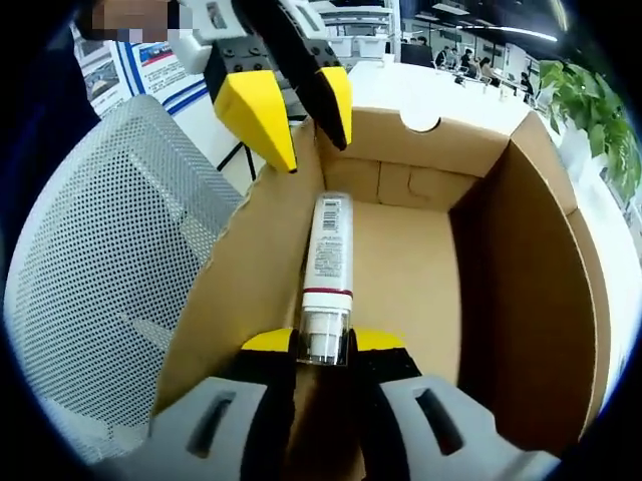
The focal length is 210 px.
farther item, the white soft tube vs the brown cardboard shoe box:
brown cardboard shoe box
the white soft tube span across (cm):
3
